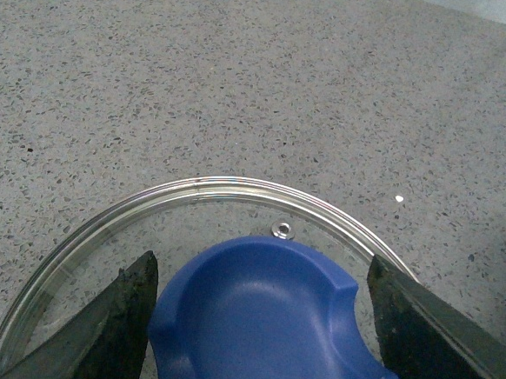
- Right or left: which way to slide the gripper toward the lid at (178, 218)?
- Left.
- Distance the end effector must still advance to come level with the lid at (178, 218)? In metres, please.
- 0.047 meters.
